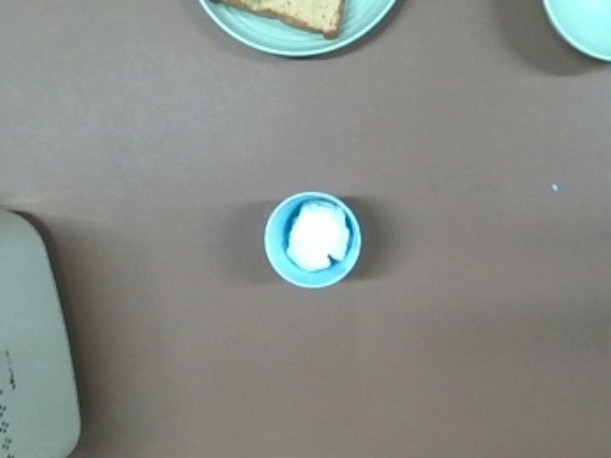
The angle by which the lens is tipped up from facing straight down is 8 deg.
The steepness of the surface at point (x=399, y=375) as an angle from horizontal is 0 deg.
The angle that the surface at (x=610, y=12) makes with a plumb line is 88 deg.
